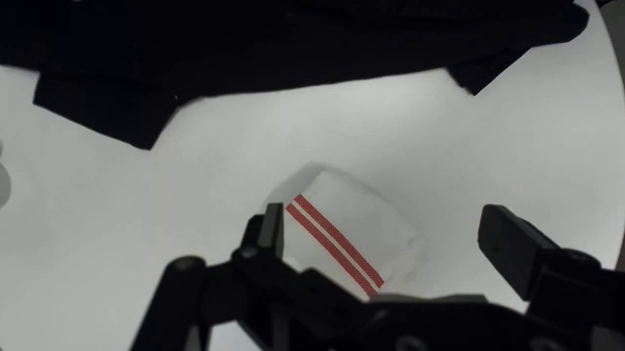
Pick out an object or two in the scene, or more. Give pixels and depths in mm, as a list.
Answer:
- towel (354, 210): 421 mm

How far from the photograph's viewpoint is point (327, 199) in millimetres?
420

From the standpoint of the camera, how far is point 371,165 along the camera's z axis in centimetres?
42.8

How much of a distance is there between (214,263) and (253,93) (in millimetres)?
232

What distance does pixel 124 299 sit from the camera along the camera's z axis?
1.707ft

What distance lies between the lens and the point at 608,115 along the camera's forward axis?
1.249 ft

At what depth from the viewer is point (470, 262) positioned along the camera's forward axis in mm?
430

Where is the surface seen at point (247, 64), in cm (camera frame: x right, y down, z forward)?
(-7.8, -13.2, 42.0)

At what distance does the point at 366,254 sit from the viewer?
41.5 centimetres

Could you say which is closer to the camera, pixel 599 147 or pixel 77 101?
pixel 599 147

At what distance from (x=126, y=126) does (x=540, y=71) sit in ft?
1.61

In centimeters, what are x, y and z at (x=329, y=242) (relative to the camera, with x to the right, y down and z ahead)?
(1.9, 7.6, 41.3)

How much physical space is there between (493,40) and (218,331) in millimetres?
496

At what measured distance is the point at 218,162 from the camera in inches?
18.09

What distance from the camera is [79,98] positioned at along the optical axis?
46.9cm

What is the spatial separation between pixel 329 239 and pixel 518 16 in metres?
0.30

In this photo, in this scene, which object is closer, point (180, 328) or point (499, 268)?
point (180, 328)
